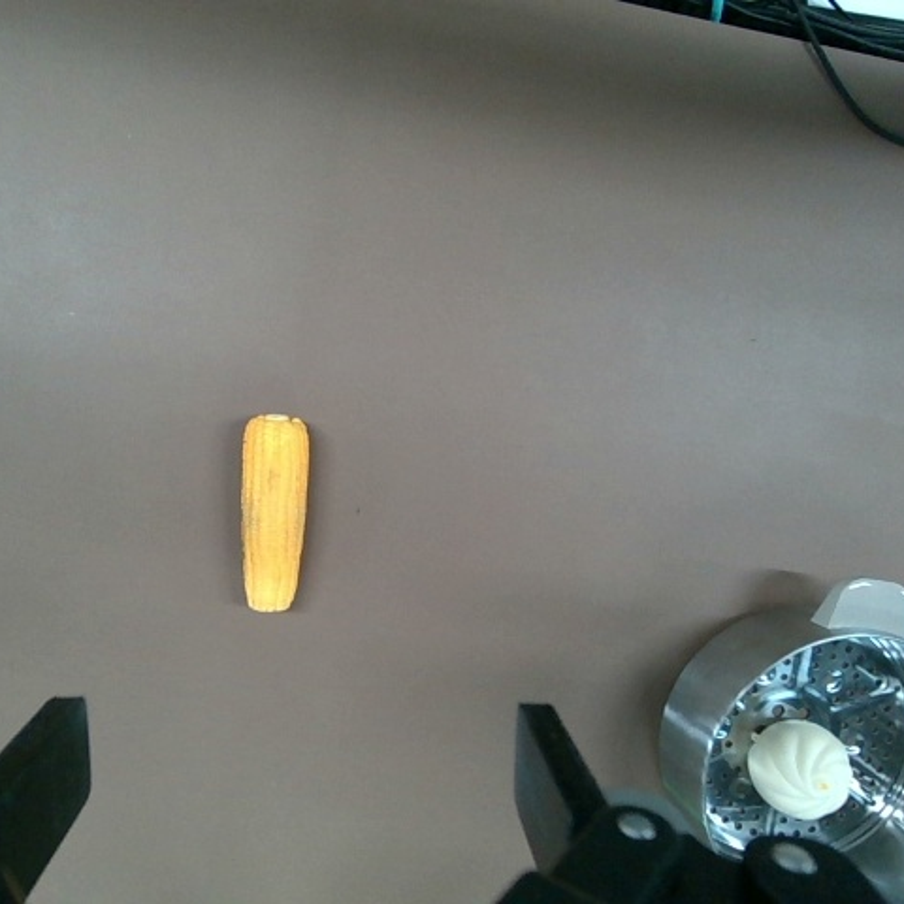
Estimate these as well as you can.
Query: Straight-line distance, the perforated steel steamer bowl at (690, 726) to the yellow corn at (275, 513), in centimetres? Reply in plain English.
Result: The estimated distance from the yellow corn at (275, 513) to the perforated steel steamer bowl at (690, 726) is 37.4 cm.
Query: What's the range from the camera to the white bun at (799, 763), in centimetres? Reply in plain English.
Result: The depth of the white bun at (799, 763) is 59.3 cm.
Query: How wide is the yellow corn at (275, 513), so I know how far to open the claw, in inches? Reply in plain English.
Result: Width-wise, the yellow corn at (275, 513) comes in at 1.9 in.
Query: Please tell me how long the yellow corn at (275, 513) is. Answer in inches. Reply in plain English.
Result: The longest measurement of the yellow corn at (275, 513) is around 6.1 in.
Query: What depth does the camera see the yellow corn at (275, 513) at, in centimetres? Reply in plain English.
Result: From where the picture was taken, the yellow corn at (275, 513) is about 55.6 cm away.
